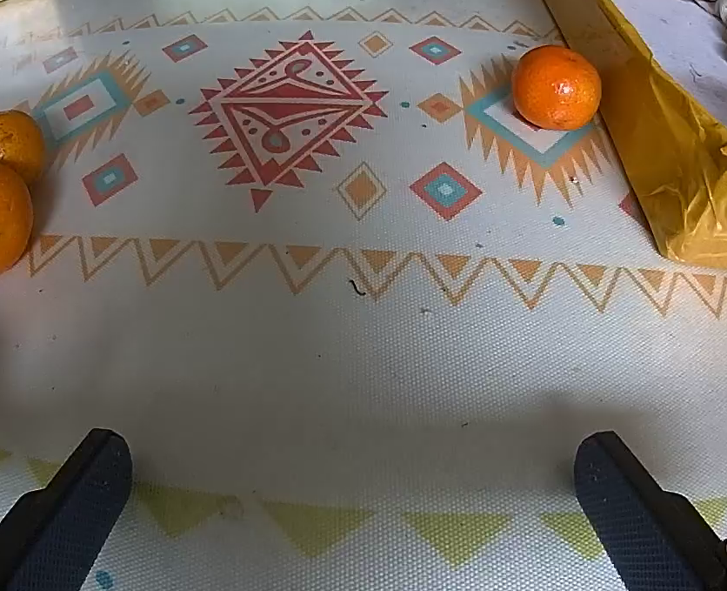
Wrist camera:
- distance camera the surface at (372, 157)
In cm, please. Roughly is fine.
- around 17 centimeters
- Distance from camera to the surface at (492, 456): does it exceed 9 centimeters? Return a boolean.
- true
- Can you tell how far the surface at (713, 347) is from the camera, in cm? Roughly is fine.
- around 13 centimeters
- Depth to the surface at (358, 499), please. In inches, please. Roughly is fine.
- around 4 inches
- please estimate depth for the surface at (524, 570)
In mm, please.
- around 100 millimeters
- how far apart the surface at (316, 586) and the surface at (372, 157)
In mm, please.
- around 128 millimeters
